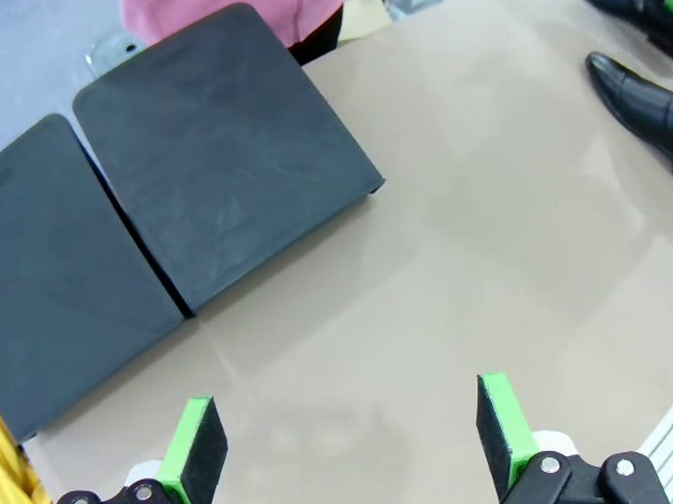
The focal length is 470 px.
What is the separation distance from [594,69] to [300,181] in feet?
1.461

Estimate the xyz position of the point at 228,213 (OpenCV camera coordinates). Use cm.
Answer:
(-9.6, -3.4, 41.0)

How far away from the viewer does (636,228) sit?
19.30 inches

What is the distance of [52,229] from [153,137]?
12.9 centimetres

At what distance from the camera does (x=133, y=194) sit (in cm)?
39.9

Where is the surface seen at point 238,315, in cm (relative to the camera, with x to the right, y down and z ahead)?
(-9.6, 6.3, 45.3)

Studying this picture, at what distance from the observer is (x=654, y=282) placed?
0.466m

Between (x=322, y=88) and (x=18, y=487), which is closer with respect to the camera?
(x=322, y=88)

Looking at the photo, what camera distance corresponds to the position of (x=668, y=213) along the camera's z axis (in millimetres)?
498

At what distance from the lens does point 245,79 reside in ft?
1.411

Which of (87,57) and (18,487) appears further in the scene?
(87,57)

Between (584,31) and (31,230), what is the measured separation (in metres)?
0.785

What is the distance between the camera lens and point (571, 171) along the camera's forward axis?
1.691 ft

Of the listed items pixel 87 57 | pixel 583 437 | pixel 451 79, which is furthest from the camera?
pixel 87 57

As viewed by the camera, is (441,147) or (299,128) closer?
(299,128)

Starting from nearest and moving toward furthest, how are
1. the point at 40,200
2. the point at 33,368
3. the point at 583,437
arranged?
the point at 33,368 < the point at 40,200 < the point at 583,437

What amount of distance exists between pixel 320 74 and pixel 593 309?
0.427 m

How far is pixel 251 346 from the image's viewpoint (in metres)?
0.442

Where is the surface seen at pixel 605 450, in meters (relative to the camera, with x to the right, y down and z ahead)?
(0.279, 0.205, 0.401)

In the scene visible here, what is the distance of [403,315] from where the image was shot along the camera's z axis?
0.454 metres

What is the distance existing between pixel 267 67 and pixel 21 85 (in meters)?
1.905

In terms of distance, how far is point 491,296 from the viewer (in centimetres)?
46.1

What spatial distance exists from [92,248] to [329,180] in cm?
22.6
